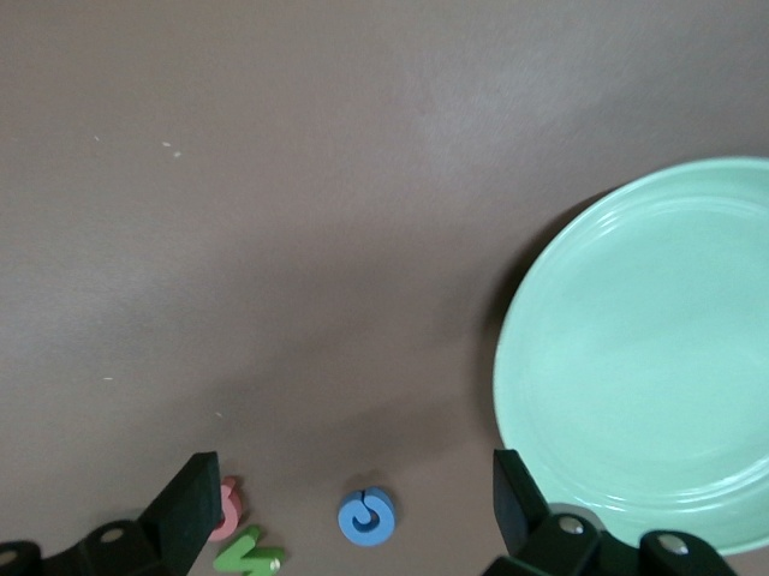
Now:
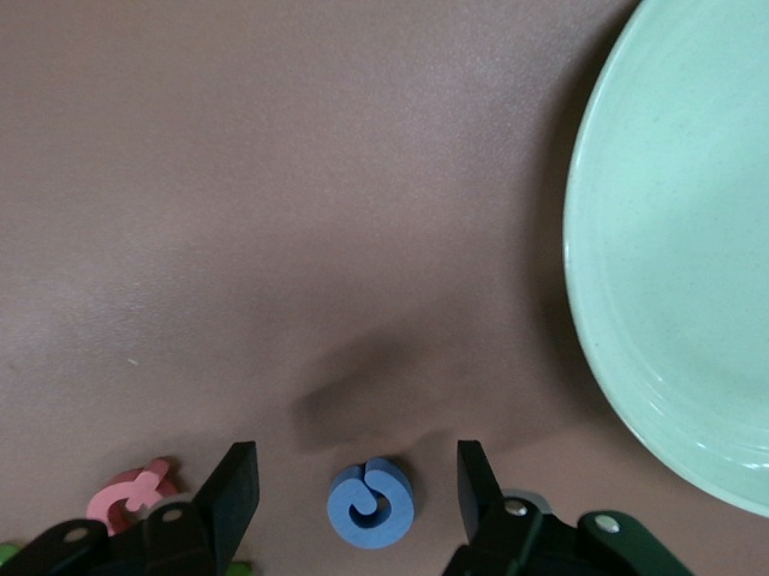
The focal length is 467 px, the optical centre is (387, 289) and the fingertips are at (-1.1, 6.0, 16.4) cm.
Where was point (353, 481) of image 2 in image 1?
[356, 501]
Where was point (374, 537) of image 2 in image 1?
[367, 538]
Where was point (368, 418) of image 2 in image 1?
[367, 460]
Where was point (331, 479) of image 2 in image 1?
[341, 499]
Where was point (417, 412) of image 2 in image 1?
[399, 457]
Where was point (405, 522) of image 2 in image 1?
[388, 530]
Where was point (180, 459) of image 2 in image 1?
[243, 478]
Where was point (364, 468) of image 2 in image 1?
[364, 493]
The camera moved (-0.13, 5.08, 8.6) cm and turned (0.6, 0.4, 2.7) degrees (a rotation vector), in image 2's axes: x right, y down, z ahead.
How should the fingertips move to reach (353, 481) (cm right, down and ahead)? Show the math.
Match in image 1: (356, 501)
Lens distortion: small, but there's too little parallax to triangulate reliably
Depth ≈ 16.7 cm
Right of the camera = (x - centre x) * depth / focal length = (353 - 387) * 16.7 / 467 = -1.2 cm
Down from the camera = (y - centre y) * depth / focal length = (481 - 289) * 16.7 / 467 = 6.9 cm
Offset = (right, down, depth) - fingertips = (-1.2, 6.9, 16.7) - (-1.1, 6.0, 16.4) = (-0.1, 0.9, 0.3) cm
If I closed now, would that point be between the fingertips? yes
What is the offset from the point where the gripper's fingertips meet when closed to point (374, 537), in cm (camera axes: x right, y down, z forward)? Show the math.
Match in image 1: (367, 538)
Lens distortion: small
Corrected for the turn = (367, 538) rotated by (-0.6, -0.4, -2.7) degrees = (376, 545)
Shift in y = 545 - 537 = 8 px, too small to triangulate
Depth ≈ 17.1 cm
Right of the camera = (x - centre x) * depth / focal length = (374 - 387) * 17.1 / 467 = -0.5 cm
Down from the camera = (y - centre y) * depth / focal length = (537 - 289) * 17.1 / 467 = 9.1 cm
Offset = (right, down, depth) - fingertips = (-0.5, 9.1, 17.1) - (-1.1, 6.0, 16.4) = (0.6, 3.1, 0.7) cm
If I closed now, would that point be between the fingertips? no
